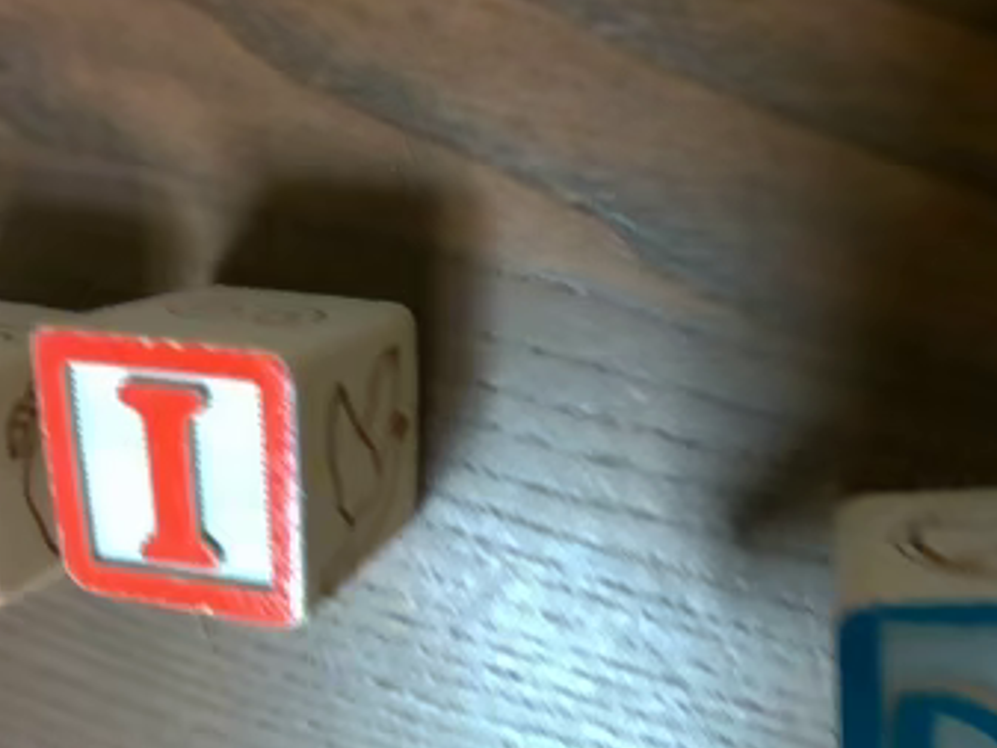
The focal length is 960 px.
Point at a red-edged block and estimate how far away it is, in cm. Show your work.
Position in the image: (199, 415)
Endpoints: (48, 456), (412, 456)
Size in pixels = 412 − 48 = 364 px
True size ≈ 3.9 cm
Depth = focal length × true size ÷ size in pixels = 960 × 3.9 ÷ 364 = 10.3 cm
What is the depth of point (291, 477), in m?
0.095
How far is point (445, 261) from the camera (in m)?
0.115
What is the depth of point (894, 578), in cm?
8.8
